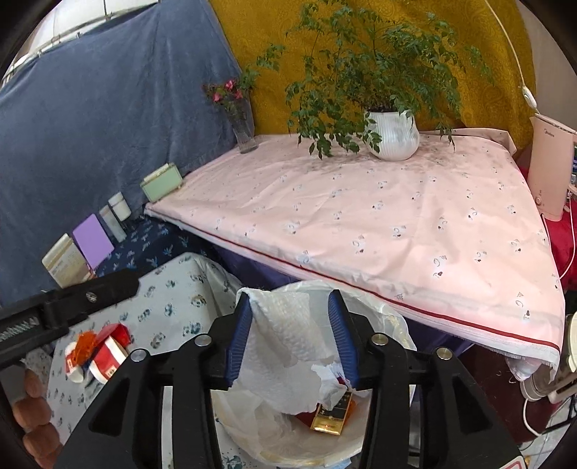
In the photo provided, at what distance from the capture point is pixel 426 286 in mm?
228

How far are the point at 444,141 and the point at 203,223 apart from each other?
2.516ft

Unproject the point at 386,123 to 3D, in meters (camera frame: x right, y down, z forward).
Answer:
(0.232, -0.287, 0.451)

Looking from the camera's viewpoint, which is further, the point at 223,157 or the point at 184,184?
the point at 223,157

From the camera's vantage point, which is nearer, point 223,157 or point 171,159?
point 171,159

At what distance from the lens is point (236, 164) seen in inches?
35.48

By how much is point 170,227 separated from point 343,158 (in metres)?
0.67

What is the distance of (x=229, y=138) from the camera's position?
1.15m

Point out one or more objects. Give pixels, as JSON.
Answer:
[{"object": "white paper towel", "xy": [284, 350]}]

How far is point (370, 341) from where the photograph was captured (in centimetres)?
7.4

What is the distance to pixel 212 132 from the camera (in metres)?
1.06

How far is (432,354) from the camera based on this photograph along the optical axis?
64 millimetres

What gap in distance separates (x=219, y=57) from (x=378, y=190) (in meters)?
1.03

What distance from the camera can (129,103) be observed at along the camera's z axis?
0.69 m

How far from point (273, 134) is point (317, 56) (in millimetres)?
606

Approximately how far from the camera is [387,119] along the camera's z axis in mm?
444

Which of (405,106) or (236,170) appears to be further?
(236,170)

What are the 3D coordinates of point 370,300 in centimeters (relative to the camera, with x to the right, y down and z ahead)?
(9.8, 7.1, 25.6)
